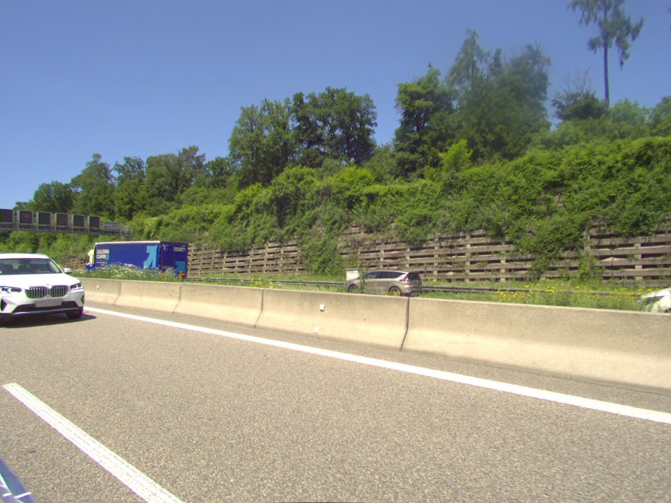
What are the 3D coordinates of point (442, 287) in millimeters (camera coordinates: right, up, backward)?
(5338, -1751, -21090)

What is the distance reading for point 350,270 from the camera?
114 ft

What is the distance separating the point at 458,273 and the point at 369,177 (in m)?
12.7

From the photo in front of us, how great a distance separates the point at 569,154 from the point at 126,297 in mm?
26957

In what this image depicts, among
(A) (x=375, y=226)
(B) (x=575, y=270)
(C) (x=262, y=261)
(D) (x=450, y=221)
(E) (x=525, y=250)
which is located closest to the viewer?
(B) (x=575, y=270)

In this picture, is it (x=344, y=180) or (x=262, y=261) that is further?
(x=262, y=261)

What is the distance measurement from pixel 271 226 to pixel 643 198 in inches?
1214

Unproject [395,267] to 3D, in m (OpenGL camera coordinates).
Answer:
(4.77, -1.20, -33.49)

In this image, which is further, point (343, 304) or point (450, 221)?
point (450, 221)

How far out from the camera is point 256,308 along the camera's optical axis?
889cm

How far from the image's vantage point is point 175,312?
10953 millimetres

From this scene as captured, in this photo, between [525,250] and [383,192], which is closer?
[525,250]

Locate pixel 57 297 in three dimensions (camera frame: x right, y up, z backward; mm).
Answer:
(-7501, -1203, -11020)

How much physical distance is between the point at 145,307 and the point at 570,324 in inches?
423

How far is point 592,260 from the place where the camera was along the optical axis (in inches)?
979

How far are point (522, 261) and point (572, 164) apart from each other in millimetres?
6564

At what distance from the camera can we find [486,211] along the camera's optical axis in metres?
29.3

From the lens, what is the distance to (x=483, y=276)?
28702 millimetres

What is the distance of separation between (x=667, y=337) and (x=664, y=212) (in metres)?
23.5

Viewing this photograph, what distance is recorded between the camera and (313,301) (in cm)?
789

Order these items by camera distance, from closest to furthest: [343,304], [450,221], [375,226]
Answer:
[343,304]
[450,221]
[375,226]

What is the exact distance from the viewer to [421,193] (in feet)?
109

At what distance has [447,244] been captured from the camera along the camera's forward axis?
3091cm
